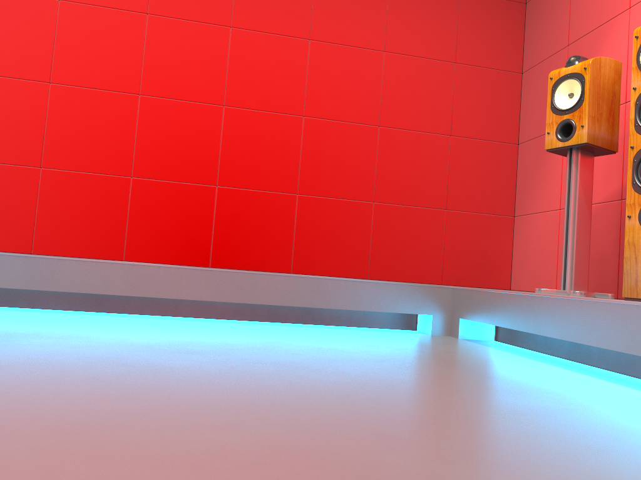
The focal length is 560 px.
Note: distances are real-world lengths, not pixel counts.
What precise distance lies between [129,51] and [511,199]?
263cm

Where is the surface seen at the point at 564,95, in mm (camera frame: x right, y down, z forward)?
(1075, -636, 2448)

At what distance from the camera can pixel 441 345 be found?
2.36m

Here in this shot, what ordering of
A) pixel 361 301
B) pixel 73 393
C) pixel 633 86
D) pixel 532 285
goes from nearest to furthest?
pixel 73 393, pixel 633 86, pixel 361 301, pixel 532 285

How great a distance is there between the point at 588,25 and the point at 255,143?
6.74 feet

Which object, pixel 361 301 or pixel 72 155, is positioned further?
pixel 72 155

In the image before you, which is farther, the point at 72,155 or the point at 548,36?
the point at 548,36

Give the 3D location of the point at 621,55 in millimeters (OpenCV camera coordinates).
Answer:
(1569, -963, 2889)

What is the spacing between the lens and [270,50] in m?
3.49

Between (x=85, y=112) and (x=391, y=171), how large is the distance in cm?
190

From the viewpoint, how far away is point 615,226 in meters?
2.83

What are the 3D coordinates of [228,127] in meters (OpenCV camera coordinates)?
(-0.56, -0.70, 3.42)

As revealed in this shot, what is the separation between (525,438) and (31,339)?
4.65ft

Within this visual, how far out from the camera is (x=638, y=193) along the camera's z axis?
1945 mm

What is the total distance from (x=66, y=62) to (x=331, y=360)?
2.58 metres

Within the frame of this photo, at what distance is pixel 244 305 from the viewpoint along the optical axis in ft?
9.17

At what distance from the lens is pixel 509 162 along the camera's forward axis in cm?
379

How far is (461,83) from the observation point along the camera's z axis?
3.74 meters

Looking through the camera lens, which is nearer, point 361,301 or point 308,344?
point 308,344

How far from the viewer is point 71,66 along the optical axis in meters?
3.25

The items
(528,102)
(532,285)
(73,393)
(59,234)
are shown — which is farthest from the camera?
(528,102)

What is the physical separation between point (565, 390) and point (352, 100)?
2501 millimetres

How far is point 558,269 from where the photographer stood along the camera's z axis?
325 centimetres
